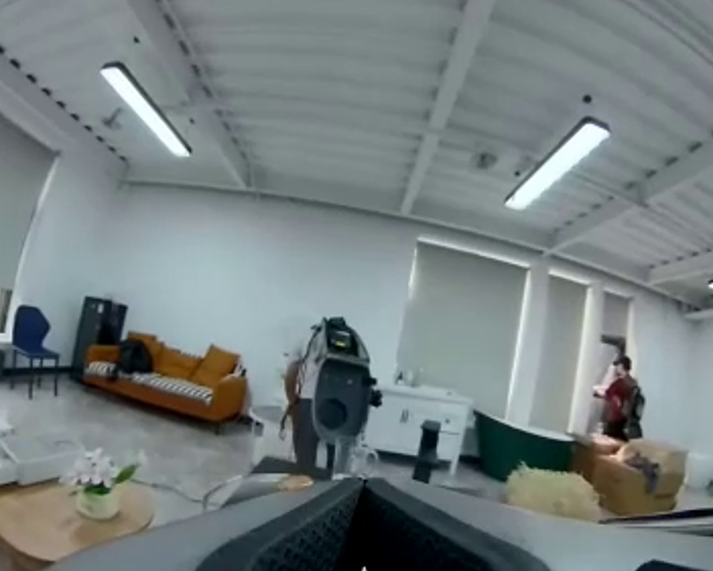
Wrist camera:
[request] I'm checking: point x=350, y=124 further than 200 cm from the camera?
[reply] Yep
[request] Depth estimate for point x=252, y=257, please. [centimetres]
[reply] 349.7 cm
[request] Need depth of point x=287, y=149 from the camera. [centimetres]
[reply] 296.9 cm
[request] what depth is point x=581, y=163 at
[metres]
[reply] 2.182 m
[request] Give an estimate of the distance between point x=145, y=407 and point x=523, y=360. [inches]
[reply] 171.1 in
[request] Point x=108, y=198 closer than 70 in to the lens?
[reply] Nope
